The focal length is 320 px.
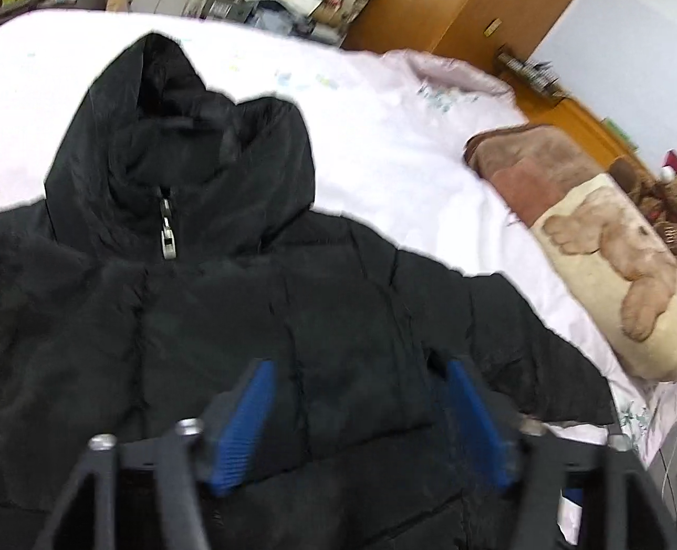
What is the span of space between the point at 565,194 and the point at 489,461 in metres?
0.754

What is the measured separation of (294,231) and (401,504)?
0.767 ft

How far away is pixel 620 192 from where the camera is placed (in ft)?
1.815

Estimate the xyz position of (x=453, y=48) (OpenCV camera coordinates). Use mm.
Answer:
(459, -945, 1032)

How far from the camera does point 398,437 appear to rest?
0.205 meters

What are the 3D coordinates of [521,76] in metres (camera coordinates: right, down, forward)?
(0.771, -0.861, 1.032)

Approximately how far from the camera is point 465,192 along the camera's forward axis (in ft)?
1.904

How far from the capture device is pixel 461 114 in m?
0.907

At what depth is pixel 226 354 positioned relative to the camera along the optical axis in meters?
0.180

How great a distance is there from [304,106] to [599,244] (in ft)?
2.139

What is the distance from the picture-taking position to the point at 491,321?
309 mm

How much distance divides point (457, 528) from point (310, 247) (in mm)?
254

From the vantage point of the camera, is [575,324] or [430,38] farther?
[430,38]

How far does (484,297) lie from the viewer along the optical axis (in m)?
0.326

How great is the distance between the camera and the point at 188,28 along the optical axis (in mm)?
583

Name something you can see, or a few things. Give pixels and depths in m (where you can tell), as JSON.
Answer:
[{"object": "bed", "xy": [390, 136], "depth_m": 0.586}, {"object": "black hooded puffer jacket", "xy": [206, 315]}]

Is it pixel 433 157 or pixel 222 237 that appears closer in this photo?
pixel 222 237

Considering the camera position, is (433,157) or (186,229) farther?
(433,157)
